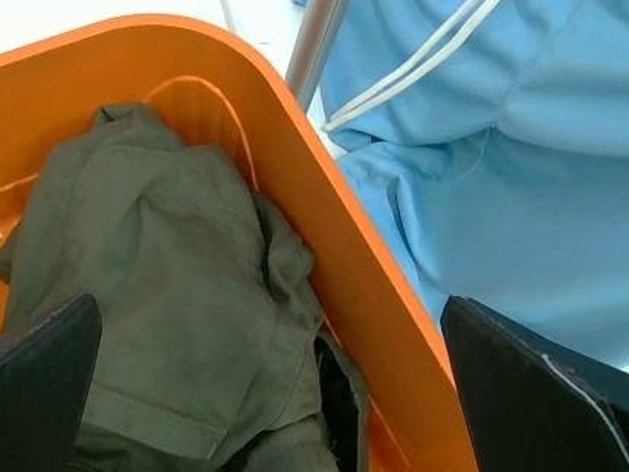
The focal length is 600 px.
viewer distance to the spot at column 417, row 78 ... 40.1 centimeters
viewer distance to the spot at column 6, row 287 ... 39.7 centimeters
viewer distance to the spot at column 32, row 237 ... 33.6 centimeters
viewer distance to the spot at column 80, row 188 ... 31.6 centimeters
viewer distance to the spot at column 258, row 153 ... 36.9 centimeters
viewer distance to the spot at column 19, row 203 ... 39.7 centimeters
